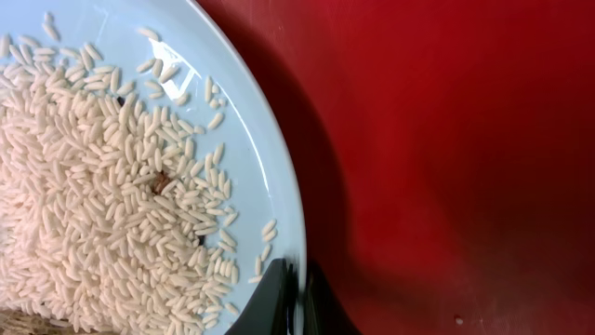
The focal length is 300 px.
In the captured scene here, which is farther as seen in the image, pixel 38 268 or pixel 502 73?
pixel 38 268

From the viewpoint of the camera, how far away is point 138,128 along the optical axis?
0.089 metres

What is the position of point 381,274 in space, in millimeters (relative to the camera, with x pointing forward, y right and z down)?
(98, 27, 34)

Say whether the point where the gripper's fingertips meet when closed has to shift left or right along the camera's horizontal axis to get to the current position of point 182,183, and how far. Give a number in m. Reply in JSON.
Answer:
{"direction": "left", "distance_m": 0.034}

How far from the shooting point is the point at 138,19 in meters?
0.085

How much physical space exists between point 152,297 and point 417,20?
11.6 cm

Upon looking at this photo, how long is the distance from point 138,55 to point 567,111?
11.9cm

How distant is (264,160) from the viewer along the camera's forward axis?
0.295 feet

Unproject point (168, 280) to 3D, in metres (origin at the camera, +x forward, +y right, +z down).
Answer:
(0.099, -0.042, 0.037)

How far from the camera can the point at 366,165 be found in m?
0.090

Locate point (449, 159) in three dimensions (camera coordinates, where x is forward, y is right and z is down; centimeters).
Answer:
(8.6, 4.3, -0.2)

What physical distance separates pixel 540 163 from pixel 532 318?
0.166 ft

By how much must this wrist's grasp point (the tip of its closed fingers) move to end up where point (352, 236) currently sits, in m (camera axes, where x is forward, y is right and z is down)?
(0.001, 0.018, -0.012)

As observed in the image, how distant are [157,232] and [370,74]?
0.261 feet

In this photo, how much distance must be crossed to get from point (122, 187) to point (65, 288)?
44 mm

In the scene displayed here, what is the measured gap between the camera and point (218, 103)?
8.7 cm

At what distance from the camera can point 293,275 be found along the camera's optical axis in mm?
93

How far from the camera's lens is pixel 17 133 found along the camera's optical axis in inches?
3.61

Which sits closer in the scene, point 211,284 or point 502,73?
point 502,73

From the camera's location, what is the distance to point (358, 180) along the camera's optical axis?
91mm

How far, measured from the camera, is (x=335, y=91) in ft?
0.282

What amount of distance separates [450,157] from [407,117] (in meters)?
0.017

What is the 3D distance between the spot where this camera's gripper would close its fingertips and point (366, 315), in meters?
0.030
